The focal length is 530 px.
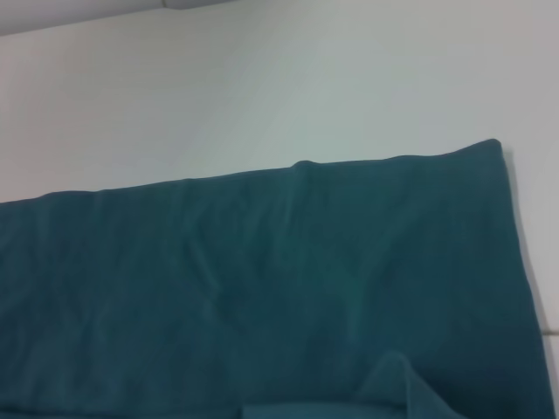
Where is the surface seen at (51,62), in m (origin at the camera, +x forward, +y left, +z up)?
(0.796, 0.348, 0.222)

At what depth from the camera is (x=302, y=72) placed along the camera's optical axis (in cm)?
59.0

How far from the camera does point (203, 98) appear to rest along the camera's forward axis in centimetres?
59.9

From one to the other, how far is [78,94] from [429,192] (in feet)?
1.607

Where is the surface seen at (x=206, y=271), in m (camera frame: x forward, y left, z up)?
(0.392, 0.058, -0.045)

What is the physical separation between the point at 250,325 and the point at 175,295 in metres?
0.067

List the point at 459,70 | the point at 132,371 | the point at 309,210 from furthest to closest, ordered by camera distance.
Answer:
the point at 459,70
the point at 309,210
the point at 132,371

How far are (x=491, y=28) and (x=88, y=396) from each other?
20.10 inches

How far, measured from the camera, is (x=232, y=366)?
1.071 ft

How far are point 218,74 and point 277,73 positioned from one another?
0.078 metres

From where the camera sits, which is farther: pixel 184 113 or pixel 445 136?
pixel 184 113

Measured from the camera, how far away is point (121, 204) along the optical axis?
48.0 cm

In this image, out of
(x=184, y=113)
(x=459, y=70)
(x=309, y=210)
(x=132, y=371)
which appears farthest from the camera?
(x=184, y=113)

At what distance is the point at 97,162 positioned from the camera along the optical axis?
548 mm

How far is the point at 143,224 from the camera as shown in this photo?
0.451 meters

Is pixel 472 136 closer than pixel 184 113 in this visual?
Yes

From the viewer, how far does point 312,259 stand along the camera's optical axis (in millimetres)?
376

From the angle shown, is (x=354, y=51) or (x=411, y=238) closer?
(x=411, y=238)

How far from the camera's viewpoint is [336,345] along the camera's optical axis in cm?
32.0

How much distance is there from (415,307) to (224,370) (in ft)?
0.405

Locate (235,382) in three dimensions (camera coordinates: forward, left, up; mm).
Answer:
(317, 29, -102)

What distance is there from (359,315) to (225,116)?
0.985 ft

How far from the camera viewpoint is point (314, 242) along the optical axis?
388 millimetres
